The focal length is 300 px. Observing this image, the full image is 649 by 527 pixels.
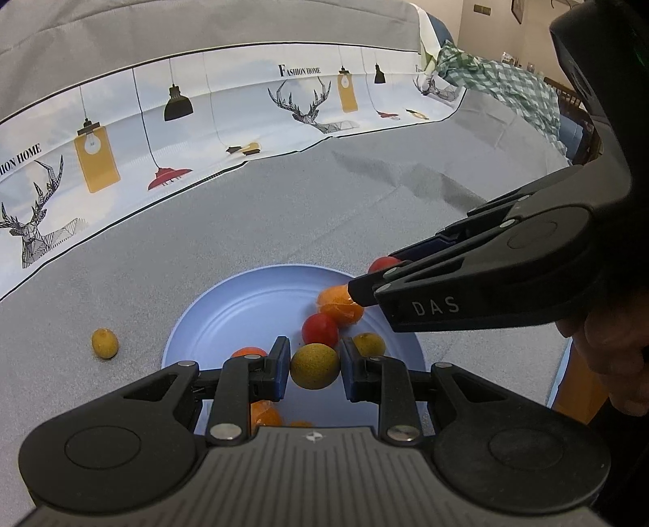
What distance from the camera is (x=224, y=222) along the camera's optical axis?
1.202 feet

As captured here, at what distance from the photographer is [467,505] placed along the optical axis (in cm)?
3.6

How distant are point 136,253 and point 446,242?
327 mm

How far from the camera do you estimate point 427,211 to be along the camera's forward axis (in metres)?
0.42

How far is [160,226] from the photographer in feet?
1.16

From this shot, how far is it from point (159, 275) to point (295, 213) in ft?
0.61

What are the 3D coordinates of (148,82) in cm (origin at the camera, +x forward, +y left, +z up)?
(39.0, 29.5, 33.1)

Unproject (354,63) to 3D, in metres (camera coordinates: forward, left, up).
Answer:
(0.691, -0.105, 0.578)

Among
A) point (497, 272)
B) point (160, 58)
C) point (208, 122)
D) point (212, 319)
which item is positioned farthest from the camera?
point (208, 122)

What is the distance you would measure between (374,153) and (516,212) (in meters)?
0.49

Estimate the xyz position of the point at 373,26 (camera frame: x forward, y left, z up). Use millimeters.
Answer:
(686, -174, 750)

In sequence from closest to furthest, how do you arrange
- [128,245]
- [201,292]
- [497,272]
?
[497,272] → [201,292] → [128,245]

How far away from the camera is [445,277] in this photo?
90 millimetres

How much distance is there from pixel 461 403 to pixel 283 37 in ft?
2.39

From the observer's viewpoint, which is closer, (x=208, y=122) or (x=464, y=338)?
(x=464, y=338)

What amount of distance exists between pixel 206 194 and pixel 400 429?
0.42 metres

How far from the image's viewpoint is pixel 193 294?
284mm

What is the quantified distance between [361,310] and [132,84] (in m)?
0.52

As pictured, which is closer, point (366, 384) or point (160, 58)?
point (366, 384)

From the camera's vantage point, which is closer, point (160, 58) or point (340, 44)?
point (160, 58)

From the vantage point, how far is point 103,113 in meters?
0.36

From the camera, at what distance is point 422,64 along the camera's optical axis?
2.987ft

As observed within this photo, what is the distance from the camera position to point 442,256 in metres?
0.11
